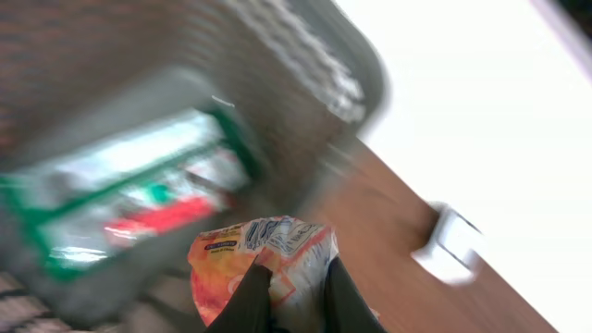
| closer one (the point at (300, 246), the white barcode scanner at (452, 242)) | the point at (300, 246) |
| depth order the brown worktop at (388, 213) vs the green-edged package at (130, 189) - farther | the brown worktop |
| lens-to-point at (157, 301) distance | 39.4 cm |
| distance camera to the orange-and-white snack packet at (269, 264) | 8.6 cm |
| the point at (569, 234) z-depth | 57.8 cm |
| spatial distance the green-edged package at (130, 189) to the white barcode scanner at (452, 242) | 59.5 cm |
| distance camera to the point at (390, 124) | 61.8 cm |
